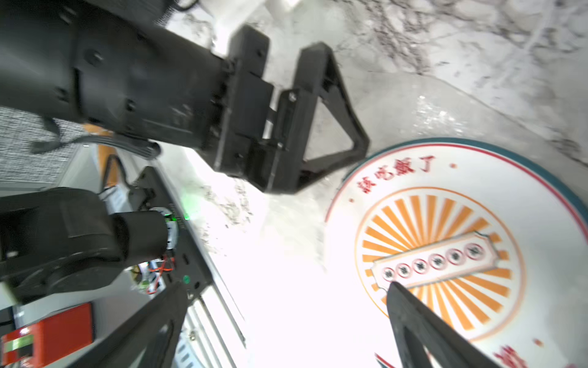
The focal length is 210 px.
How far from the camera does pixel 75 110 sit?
0.09 metres

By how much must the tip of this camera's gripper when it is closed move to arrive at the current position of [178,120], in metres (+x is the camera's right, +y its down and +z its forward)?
(-0.054, -0.078, 0.007)

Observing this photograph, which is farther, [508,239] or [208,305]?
[208,305]

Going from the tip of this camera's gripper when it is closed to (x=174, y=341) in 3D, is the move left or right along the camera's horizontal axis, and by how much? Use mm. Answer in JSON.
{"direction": "left", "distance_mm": 48}

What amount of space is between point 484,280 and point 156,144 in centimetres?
24.5

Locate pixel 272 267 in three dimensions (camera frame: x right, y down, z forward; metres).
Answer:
(-0.016, 0.092, 0.233)

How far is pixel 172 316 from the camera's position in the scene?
8.6cm

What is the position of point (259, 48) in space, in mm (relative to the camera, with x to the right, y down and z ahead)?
(-14, -60, 101)

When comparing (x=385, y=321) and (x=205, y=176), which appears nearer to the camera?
(x=385, y=321)

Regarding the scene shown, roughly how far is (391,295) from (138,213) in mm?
295

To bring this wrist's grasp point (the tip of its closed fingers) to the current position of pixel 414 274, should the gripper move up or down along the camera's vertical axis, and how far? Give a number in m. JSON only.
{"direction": "down", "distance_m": 0.025}

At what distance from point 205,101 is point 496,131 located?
21.8 cm

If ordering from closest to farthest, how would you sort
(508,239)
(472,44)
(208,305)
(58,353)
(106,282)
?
1. (508,239)
2. (472,44)
3. (106,282)
4. (208,305)
5. (58,353)

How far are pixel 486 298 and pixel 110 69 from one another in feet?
0.88

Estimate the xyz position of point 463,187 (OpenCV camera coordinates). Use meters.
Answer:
(0.146, 0.006, 0.170)

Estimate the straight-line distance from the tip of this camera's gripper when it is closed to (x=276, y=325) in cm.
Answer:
16.3

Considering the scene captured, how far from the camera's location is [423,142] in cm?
18.4

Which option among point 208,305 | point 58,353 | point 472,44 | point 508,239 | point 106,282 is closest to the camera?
point 508,239

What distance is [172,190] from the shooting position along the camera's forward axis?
0.31 meters

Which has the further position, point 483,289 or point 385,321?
point 385,321

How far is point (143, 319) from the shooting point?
0.235ft

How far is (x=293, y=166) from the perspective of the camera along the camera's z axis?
0.10 meters

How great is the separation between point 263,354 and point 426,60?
32.4 cm

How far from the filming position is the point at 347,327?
0.20m

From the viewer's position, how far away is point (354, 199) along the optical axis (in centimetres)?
20.2

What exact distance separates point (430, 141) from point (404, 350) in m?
0.16

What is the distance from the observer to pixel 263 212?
244 mm
